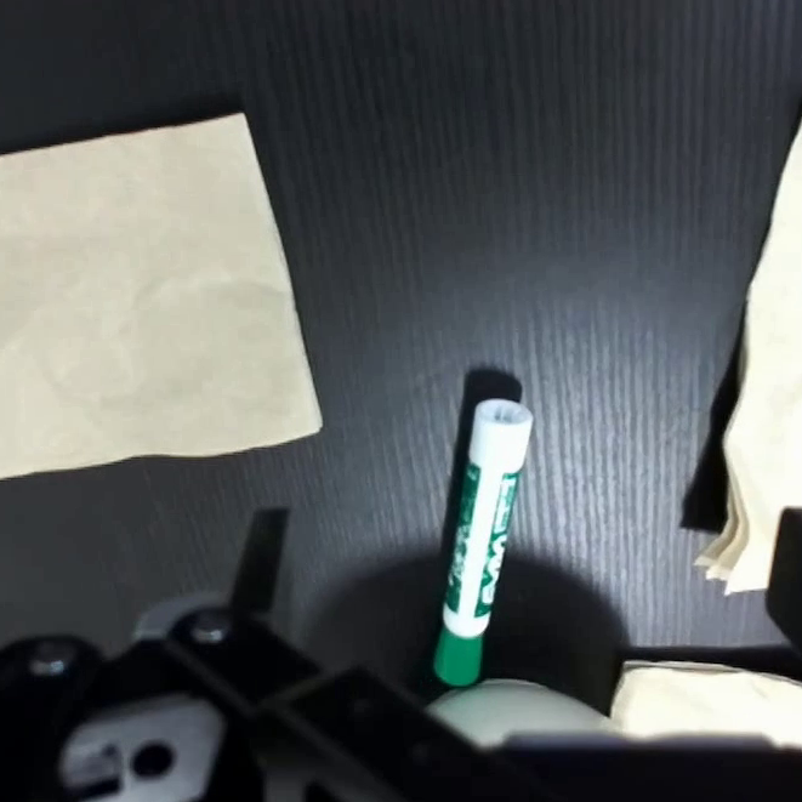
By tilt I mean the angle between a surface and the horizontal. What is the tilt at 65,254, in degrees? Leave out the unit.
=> 1
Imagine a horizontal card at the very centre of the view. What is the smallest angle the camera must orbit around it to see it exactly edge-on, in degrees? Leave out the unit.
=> 61
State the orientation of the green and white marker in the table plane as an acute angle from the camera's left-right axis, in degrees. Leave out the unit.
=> 83
